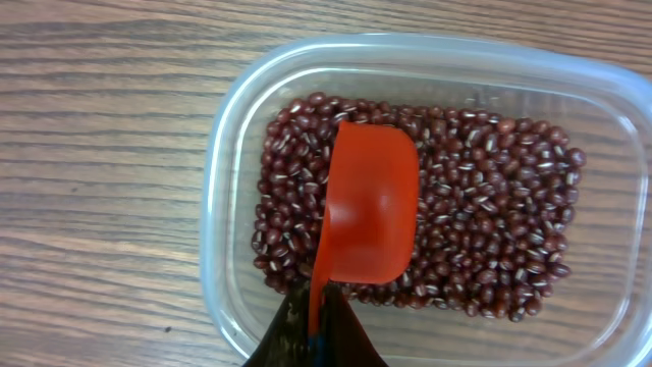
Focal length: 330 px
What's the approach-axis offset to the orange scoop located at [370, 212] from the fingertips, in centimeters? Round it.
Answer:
about 2 cm
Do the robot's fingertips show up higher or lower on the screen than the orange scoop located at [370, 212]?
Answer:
lower
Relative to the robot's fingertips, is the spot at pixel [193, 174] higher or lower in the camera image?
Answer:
higher
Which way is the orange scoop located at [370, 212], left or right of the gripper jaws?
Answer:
right
